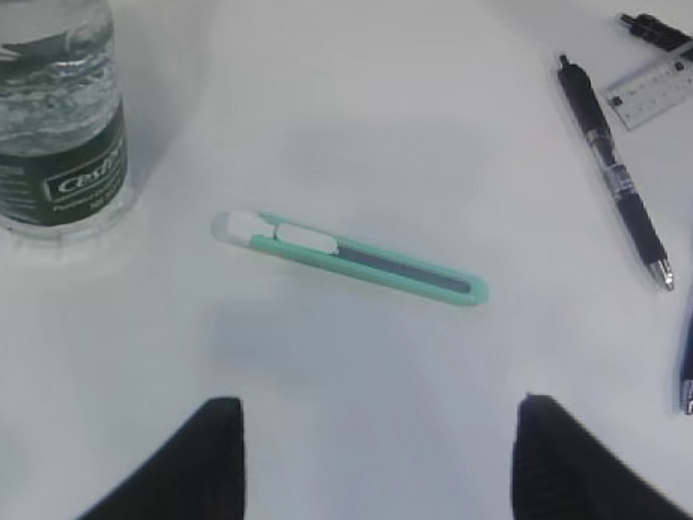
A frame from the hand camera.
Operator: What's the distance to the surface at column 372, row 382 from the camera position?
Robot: Roughly 0.330 meters from the viewpoint.
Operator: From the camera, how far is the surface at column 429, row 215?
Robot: Maybe 0.370 meters.
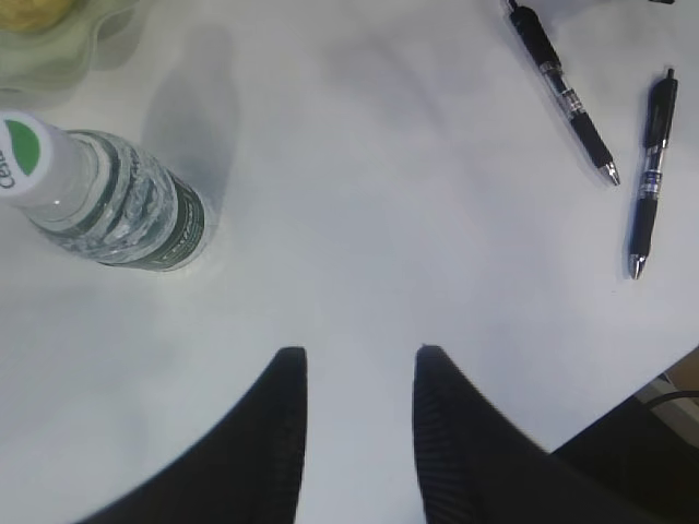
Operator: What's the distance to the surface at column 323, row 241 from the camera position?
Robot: Roughly 0.366 meters from the viewpoint.
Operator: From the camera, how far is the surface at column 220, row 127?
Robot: Maybe 0.373 meters.
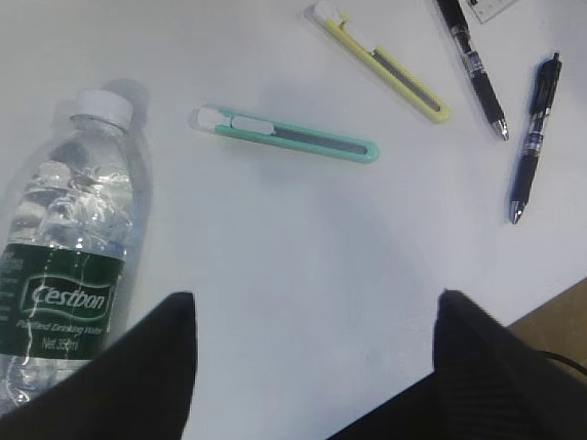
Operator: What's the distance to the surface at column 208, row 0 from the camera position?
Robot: Roughly 0.359 meters from the viewpoint.
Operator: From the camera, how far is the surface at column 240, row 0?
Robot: Maybe 0.363 meters.
